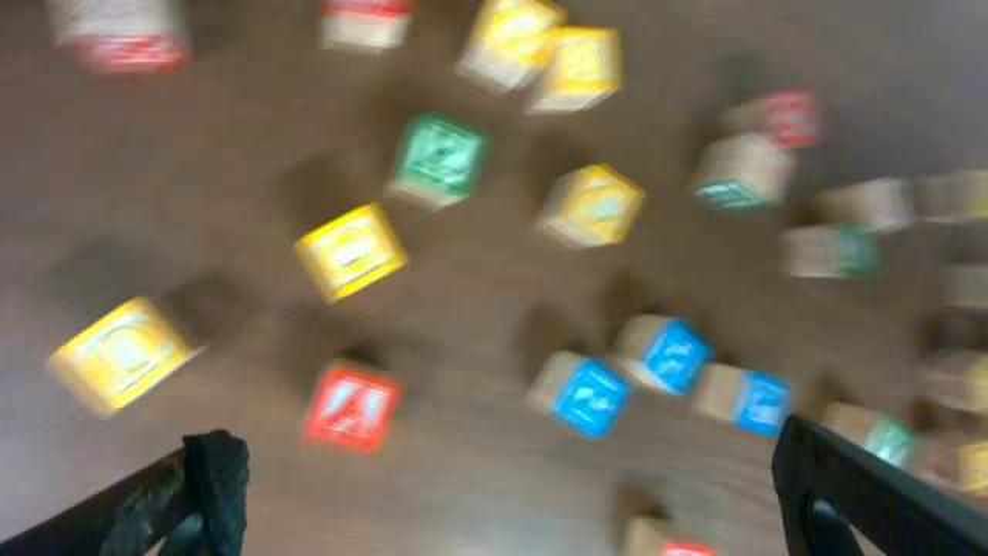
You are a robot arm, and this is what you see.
If a vertical line swept across the image from right to left, which would it hit last: the cube seen at (111, 363) or the block seen at (351, 254)?
(a) the block
(b) the cube
(b)
With y measured upward from the image's bottom edge, which of the block seen at (351, 254) or the cube seen at (111, 363) comes first when sorting by y ascending?
(a) the block
(b) the cube
(b)
If the image is turned a quarter turn clockwise, does the block seen at (351, 254) end up higher or lower than the cube seen at (111, 363)?
(a) lower
(b) higher
(a)
